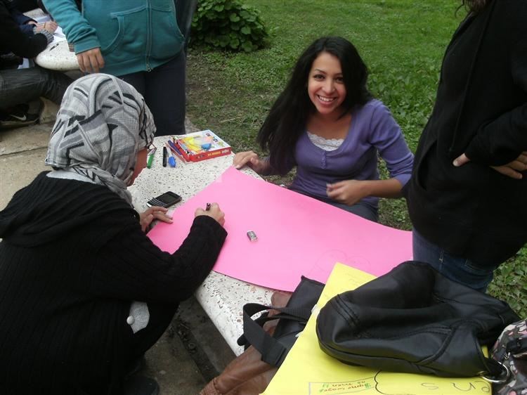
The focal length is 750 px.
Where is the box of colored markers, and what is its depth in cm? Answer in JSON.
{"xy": [199, 146], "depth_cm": 238.2}
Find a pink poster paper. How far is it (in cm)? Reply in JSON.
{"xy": [285, 234], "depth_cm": 194.5}
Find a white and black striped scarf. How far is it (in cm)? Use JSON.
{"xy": [100, 131], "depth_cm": 176.5}
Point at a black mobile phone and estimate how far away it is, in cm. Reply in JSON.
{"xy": [164, 199], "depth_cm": 210.8}
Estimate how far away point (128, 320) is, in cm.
179.8
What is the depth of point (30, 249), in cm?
167.5
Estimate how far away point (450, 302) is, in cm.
148.5
